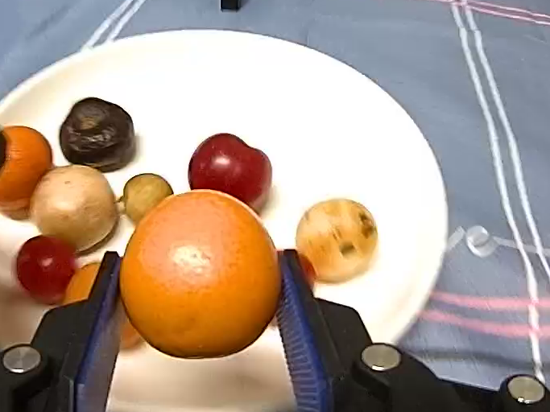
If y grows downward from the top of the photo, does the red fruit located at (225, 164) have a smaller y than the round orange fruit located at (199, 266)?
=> Yes
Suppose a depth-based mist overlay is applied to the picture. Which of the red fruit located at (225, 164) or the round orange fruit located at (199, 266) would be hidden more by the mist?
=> The red fruit
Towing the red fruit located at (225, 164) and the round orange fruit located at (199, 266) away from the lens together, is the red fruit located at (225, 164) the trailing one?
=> No
